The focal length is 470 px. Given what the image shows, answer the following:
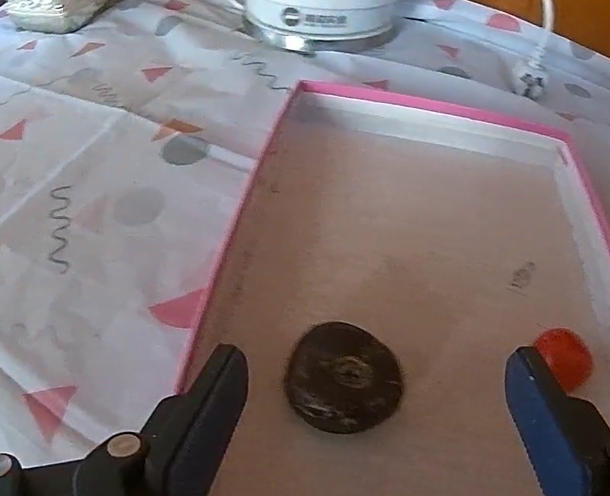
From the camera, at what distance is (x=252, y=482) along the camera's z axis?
15.3 cm

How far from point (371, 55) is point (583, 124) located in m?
0.196

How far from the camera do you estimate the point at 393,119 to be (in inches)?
11.47

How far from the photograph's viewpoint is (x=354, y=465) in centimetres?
15.9

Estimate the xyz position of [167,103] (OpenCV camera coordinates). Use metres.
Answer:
(-0.101, -0.102, 0.317)

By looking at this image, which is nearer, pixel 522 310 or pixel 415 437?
pixel 415 437

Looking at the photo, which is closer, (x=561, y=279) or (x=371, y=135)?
(x=561, y=279)

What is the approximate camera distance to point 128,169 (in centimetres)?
26.7

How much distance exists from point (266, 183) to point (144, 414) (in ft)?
0.428

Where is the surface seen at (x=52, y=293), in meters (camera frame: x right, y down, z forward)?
(-0.125, 0.023, 0.204)

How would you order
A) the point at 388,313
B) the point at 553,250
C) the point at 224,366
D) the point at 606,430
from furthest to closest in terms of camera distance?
1. the point at 553,250
2. the point at 388,313
3. the point at 224,366
4. the point at 606,430

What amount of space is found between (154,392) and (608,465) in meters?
0.162

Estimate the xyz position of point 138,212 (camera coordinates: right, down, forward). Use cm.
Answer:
(-9.1, -1.8, 24.4)

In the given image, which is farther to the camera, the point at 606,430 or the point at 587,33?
the point at 587,33

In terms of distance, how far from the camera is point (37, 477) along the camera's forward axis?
0.236 ft

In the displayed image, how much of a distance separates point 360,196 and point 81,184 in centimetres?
16.6

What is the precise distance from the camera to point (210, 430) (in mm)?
89

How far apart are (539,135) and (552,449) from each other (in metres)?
0.254

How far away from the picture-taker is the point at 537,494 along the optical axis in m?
0.149

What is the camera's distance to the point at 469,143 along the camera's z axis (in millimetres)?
291

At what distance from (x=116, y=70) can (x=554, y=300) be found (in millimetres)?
366

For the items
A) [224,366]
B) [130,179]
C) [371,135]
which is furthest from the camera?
[371,135]

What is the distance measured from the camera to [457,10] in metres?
0.424
